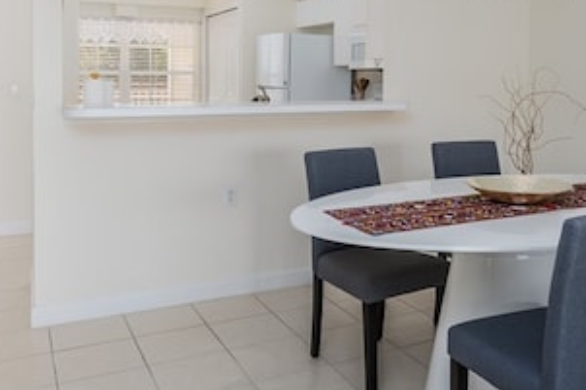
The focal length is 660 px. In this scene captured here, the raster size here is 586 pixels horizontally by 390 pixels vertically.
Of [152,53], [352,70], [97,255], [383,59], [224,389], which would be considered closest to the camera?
[224,389]

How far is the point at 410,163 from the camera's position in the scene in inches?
161

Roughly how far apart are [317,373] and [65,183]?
1563 mm

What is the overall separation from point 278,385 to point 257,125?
1544 millimetres

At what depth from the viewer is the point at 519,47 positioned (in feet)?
13.9

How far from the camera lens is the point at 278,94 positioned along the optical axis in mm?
6245

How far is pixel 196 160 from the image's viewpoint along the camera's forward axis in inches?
142

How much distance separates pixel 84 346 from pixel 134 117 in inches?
42.5

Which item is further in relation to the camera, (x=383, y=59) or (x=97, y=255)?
(x=383, y=59)

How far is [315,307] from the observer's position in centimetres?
289

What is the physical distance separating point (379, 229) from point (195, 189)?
1.77m

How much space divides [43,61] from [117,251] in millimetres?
1010

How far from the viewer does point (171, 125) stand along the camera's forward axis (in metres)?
3.50

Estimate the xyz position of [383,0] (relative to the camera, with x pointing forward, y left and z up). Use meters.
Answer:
(4.02, -0.57, 1.22)

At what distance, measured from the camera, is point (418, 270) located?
2.56 meters

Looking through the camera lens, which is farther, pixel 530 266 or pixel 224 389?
pixel 224 389

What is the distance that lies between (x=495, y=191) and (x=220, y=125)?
66.7 inches

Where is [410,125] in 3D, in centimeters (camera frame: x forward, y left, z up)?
(403, -73, 44)

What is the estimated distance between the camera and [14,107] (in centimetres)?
521

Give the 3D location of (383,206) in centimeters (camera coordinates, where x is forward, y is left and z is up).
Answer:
(242, -33, -4)

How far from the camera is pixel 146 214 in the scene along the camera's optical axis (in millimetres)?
3540

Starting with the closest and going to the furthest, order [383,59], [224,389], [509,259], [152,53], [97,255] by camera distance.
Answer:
1. [509,259]
2. [224,389]
3. [97,255]
4. [383,59]
5. [152,53]

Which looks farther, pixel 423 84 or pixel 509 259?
pixel 423 84
